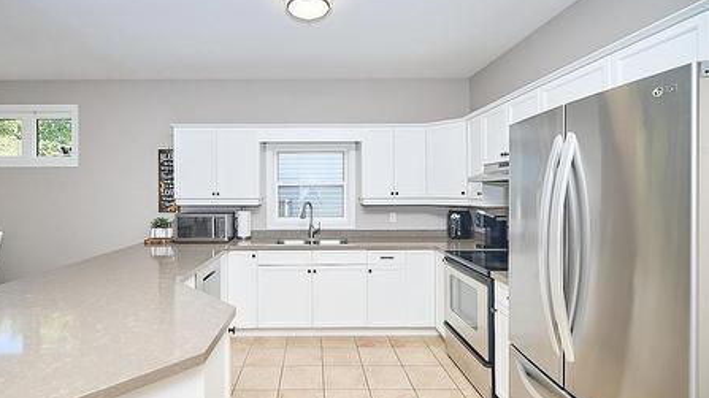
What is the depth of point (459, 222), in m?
3.883
